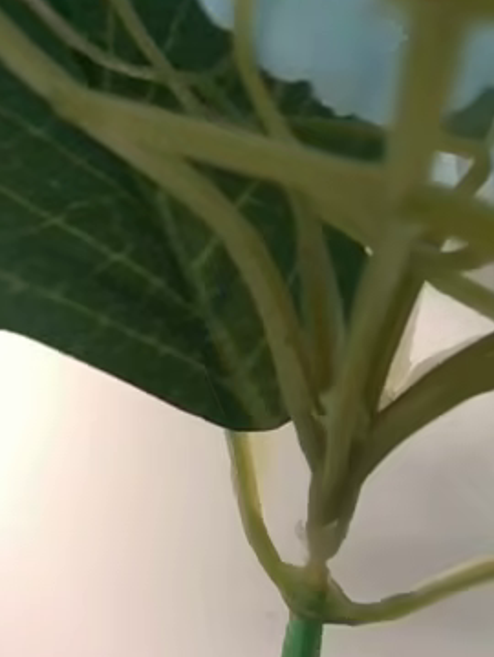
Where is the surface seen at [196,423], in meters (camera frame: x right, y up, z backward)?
(-0.019, -0.037, -0.277)

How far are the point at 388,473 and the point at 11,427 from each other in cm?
14.6

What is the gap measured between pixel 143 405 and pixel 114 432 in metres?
0.01

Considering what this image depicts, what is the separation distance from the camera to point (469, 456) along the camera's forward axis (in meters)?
0.28

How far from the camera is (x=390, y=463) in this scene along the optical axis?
0.28 meters

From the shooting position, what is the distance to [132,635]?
0.902 feet

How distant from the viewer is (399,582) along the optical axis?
277mm

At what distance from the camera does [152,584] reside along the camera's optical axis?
275 mm

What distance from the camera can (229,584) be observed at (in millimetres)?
276

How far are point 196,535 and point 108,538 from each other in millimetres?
34

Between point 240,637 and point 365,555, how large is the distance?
0.191ft

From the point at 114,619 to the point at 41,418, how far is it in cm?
8.3

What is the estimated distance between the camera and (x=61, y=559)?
0.903ft

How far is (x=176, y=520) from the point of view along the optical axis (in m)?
0.28

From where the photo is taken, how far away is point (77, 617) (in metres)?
0.28

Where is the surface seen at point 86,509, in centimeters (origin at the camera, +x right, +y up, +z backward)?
(-6.1, -7.0, -27.6)

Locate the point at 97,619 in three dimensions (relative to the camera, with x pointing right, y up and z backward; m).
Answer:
(-0.057, -0.112, -0.275)
